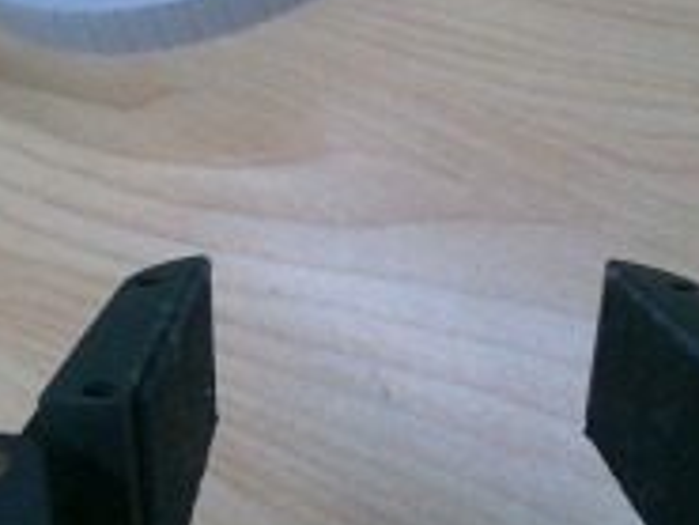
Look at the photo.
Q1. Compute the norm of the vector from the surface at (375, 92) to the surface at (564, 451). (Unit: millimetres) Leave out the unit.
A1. 105

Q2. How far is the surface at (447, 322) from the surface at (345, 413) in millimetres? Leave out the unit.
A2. 29

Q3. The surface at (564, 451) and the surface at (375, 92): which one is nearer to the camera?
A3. surface at (564, 451)

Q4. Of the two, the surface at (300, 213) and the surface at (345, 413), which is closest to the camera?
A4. surface at (345, 413)

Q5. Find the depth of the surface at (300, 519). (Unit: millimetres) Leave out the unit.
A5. 155

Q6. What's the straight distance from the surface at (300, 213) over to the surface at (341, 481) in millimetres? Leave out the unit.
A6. 67

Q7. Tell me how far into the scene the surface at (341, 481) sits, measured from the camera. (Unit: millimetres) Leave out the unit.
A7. 158

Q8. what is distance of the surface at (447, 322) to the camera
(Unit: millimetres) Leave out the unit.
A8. 173

